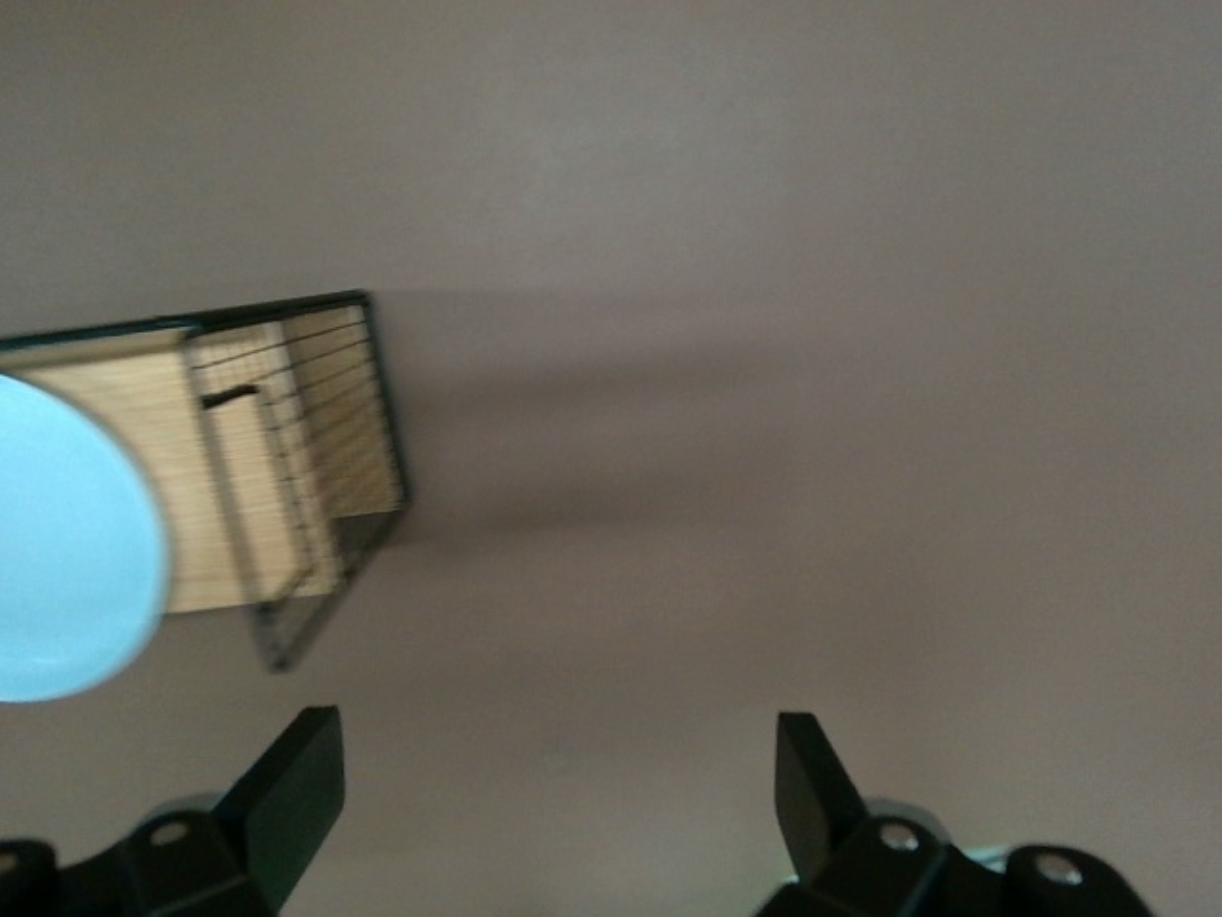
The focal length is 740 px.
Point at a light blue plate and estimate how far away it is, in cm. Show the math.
Location: (60, 535)
Edges: (84, 415), (84, 688)
Apparent size = 688 - 415 = 273 px
Physical size ≈ 14.5 cm
Distance from the camera = focal length * physical size / apparent size = 740 * 14.5 / 273 = 39.3 cm
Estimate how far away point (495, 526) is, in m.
0.568
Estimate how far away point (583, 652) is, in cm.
60.0
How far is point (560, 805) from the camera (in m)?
0.640
